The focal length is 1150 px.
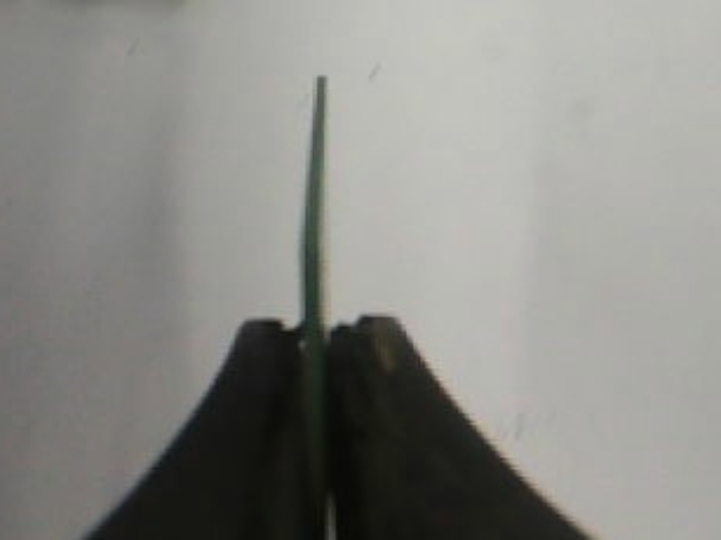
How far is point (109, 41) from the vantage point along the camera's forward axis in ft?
0.996

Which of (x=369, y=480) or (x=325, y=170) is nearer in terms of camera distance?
(x=369, y=480)

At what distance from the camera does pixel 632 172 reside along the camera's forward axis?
302mm

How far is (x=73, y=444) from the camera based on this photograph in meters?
0.285

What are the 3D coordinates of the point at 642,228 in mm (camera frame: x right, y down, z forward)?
(72, -11, 300)

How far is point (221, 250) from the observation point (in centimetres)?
29.5

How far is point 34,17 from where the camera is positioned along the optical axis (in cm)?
30.4

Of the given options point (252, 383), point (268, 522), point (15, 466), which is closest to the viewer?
point (268, 522)

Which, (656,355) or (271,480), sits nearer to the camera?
(271,480)

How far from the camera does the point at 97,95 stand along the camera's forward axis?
0.301 m

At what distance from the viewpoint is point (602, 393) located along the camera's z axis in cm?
29.2

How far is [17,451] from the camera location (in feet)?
0.933

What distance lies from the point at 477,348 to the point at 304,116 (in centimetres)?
7.5

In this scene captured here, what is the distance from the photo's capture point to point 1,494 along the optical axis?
0.283 m

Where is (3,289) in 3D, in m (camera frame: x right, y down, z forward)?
(-0.090, 0.005, 0.291)

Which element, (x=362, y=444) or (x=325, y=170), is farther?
(x=325, y=170)

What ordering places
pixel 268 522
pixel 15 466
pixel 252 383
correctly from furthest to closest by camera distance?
pixel 15 466 → pixel 252 383 → pixel 268 522

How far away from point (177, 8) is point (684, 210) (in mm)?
144

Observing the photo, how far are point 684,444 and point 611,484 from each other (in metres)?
0.021

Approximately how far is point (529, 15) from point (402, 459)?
238mm

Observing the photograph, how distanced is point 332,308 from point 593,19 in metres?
0.106

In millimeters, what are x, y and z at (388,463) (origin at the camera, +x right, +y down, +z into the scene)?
(2, 15, 92)

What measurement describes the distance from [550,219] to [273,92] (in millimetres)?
80
